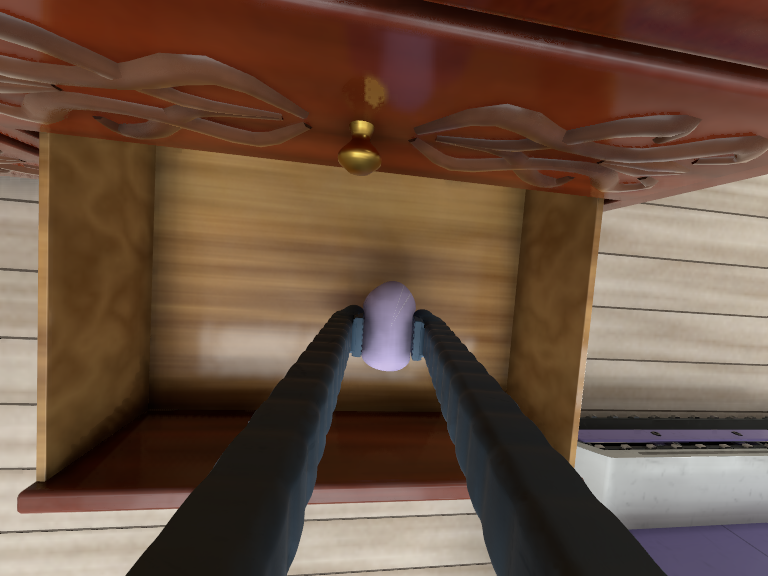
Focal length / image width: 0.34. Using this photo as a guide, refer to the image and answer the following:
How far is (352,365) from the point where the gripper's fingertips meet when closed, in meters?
0.102

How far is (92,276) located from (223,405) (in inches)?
7.66

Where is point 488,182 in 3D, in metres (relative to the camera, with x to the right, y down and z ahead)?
(0.084, -0.085, 0.230)

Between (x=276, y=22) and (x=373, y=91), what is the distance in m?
0.044

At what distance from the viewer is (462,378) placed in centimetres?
14.1

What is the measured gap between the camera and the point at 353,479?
25.4 centimetres

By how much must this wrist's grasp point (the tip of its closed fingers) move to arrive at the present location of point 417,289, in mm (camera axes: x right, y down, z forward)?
(41, -43, 78)

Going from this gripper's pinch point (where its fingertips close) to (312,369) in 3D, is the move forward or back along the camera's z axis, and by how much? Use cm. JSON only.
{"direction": "back", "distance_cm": 16.0}

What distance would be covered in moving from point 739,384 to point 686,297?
21.2 centimetres

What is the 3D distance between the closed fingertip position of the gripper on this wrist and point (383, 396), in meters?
0.128

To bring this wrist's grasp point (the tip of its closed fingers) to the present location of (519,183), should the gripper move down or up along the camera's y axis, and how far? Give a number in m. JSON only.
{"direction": "up", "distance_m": 0.128}

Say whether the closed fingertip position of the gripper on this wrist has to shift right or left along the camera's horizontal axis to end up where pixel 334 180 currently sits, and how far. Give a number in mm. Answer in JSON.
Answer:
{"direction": "left", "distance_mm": 65}

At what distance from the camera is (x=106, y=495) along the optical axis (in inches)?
8.75

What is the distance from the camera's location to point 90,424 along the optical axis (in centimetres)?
26.5

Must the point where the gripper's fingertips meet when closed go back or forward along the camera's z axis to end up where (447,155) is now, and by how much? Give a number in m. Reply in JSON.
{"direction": "back", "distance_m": 0.115}

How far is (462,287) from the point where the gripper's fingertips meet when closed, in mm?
141

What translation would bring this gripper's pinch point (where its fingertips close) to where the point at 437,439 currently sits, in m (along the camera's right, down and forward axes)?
(0.057, 0.127, 0.026)

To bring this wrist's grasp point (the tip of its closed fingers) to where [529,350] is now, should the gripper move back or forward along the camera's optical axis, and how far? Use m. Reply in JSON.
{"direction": "forward", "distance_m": 0.058}

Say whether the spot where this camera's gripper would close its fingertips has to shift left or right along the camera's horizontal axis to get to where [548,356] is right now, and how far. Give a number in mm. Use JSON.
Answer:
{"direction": "right", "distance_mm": 182}

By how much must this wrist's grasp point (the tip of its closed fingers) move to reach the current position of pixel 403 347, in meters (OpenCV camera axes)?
(0.015, 0.012, -0.023)
